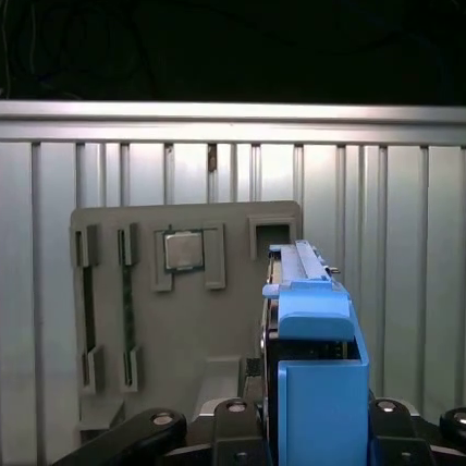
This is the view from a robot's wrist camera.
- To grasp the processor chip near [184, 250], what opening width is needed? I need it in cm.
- 3.2 cm
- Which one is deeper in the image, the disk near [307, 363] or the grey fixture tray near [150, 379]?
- the grey fixture tray
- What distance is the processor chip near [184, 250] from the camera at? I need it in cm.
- 38.1 cm
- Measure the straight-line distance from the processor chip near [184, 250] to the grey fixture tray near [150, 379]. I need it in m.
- 0.124 m
